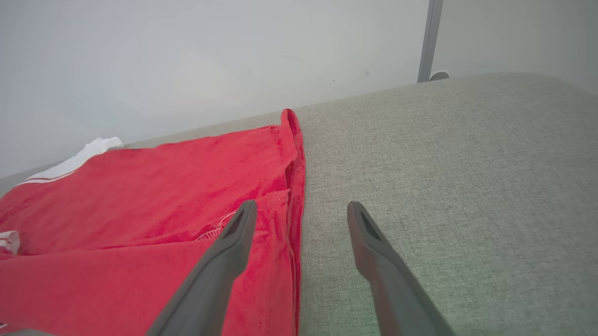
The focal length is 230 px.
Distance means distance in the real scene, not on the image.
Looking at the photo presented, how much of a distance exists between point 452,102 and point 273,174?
22.0 centimetres

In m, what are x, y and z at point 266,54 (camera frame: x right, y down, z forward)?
(-0.059, -0.207, 0.422)

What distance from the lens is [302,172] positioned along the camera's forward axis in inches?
8.37

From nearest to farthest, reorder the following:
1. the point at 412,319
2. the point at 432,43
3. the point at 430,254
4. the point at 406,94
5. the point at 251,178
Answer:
the point at 412,319 → the point at 430,254 → the point at 251,178 → the point at 406,94 → the point at 432,43

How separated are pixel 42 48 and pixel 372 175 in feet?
1.98

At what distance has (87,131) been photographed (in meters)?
0.51

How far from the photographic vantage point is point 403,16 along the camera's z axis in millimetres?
388

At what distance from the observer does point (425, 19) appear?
0.40m

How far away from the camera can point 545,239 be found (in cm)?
14.0

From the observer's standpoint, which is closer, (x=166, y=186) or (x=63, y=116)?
(x=166, y=186)

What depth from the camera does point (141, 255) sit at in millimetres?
175

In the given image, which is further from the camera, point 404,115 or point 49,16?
point 49,16

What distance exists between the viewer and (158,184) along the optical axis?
0.24m

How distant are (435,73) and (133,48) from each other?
0.59 metres

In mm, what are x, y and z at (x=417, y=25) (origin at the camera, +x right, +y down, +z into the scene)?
(210, -250, 399)

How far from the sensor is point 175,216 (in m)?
0.20

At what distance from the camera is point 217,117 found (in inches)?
19.94

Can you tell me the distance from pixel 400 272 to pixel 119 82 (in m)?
0.57

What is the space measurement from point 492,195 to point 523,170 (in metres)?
0.04

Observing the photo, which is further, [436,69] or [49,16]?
[436,69]

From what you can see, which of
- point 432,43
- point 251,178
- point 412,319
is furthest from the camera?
point 432,43

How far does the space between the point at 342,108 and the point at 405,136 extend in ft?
0.31

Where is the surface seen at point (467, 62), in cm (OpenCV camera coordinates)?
(35.9, -22.3, 48.0)
